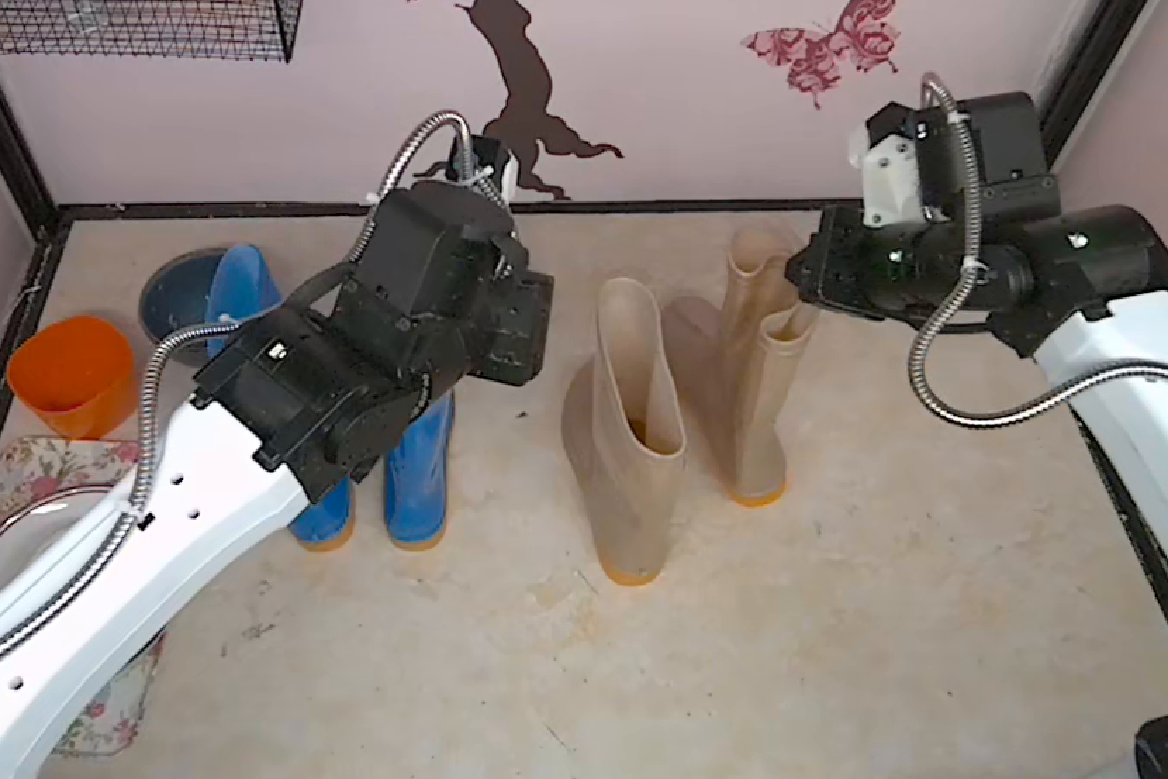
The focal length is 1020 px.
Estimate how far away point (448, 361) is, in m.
0.55
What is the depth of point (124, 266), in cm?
117.3
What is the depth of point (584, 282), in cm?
90.9
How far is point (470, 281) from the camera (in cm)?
51.5
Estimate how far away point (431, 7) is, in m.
1.09
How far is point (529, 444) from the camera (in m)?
1.03
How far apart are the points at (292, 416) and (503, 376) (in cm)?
19.8
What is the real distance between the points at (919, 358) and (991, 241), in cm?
8.3
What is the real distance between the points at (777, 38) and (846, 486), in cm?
48.9
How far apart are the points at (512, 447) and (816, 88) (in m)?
0.55
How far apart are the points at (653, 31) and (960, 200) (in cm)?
58.9
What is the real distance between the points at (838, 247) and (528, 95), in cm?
55.8
